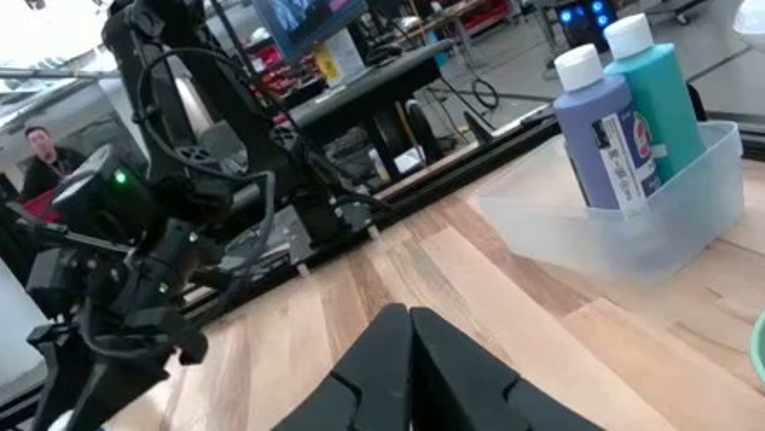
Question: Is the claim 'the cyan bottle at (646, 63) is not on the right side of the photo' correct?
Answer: No.

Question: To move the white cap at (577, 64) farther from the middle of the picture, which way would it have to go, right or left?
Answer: Right.

